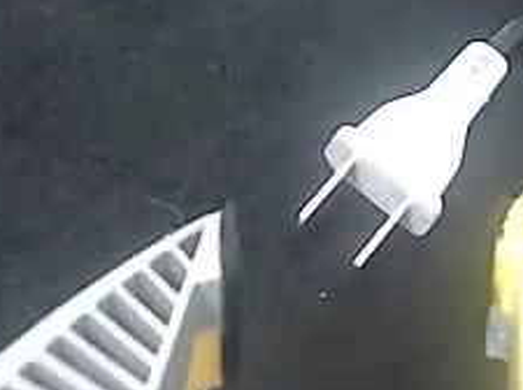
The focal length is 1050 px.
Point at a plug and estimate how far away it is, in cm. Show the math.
Pixel: (398, 159)
Opposite edges: (359, 126), (456, 170)
Apparent size = √((456 - 359)² + (170 - 126)²) = 107 px
Actual size ≈ 2.0 cm
Distance from the camera = focal length × actual size / apparent size = 1050 × 2.0 / 107 = 19.6 cm
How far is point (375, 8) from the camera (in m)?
0.218
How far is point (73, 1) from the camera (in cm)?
20.6
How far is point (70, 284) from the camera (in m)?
0.183
